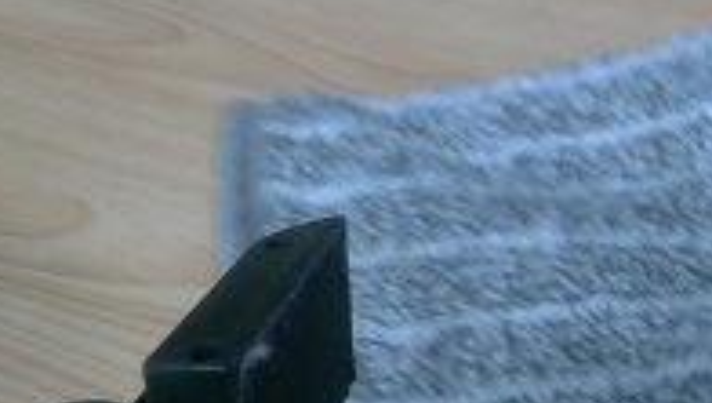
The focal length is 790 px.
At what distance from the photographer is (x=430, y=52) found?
0.214 metres

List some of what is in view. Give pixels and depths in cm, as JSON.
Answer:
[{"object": "towel", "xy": [615, 147], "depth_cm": 15.2}]

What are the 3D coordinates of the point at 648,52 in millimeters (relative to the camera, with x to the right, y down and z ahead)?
(59, -30, 153)

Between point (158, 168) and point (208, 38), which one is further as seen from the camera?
point (208, 38)

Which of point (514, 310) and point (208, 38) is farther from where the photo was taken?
point (208, 38)

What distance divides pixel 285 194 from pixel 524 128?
48mm

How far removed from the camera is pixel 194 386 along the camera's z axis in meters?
0.072

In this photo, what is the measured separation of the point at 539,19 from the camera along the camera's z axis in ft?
0.684

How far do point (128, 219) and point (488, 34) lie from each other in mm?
104

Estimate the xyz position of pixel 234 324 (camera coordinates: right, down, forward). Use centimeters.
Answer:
(-1.1, 1.2, 7.8)

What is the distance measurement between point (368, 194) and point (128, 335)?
7.5cm

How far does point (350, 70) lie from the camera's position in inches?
8.63

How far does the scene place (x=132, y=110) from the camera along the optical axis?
9.36 inches

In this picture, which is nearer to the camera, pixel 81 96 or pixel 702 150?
pixel 702 150

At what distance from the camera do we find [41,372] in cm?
19.2

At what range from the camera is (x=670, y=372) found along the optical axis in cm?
12.2

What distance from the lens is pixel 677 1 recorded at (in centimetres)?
19.6

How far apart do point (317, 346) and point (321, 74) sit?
0.140m
